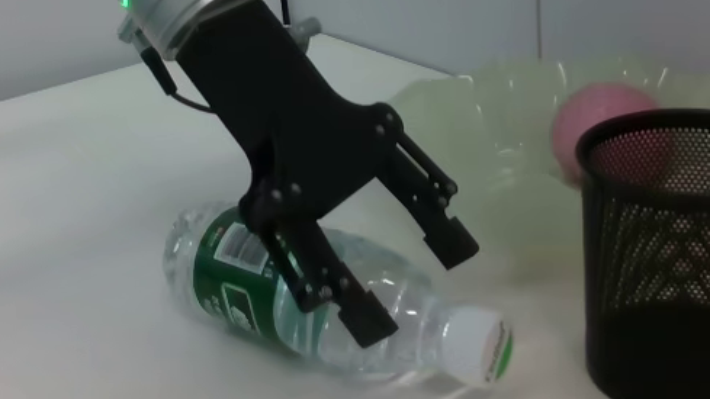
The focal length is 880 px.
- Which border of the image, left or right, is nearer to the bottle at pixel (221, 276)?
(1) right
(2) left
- (2)
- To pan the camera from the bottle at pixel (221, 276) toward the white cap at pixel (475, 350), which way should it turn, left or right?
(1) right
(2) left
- (1)
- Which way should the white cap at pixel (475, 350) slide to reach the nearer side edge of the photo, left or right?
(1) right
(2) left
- (1)
